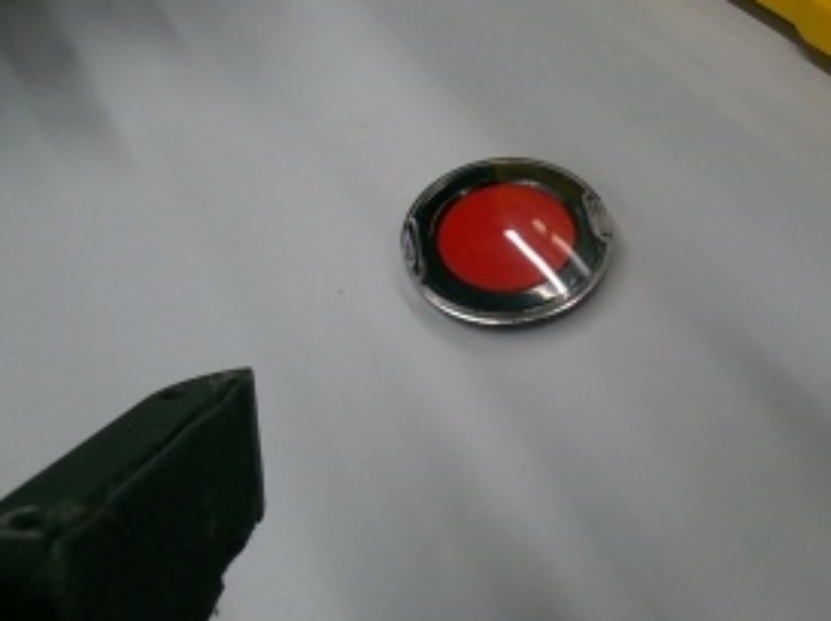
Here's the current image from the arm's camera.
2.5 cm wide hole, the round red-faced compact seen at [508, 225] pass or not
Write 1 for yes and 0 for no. 0
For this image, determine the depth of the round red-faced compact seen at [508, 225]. Its depth is about 196 mm.
